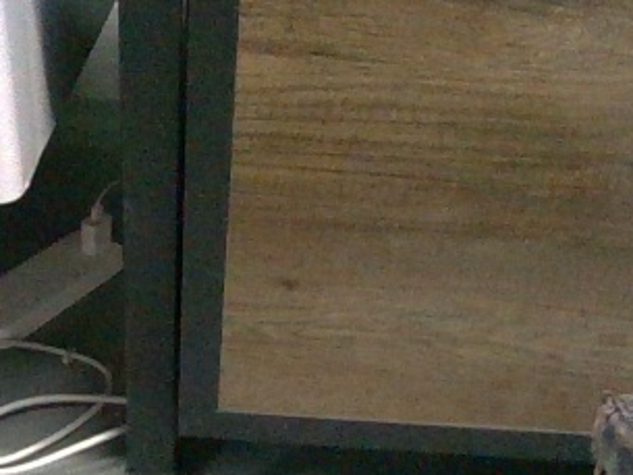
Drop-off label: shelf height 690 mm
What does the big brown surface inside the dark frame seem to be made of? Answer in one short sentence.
It seems to be made of wood or a wood-look laminate.
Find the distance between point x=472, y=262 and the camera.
58.8 cm
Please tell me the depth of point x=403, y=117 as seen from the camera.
52.7 cm
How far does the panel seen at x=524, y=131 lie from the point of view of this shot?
53.6 cm
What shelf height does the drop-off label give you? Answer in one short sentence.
The label gives a shelf height of 690 mm.
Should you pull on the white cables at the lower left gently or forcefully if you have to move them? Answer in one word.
Gently
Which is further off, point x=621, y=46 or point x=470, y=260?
point x=470, y=260
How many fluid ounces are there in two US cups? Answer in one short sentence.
There are 16 US fluid ounces in two US cups.
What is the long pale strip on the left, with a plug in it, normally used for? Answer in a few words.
Powering several electrical devices
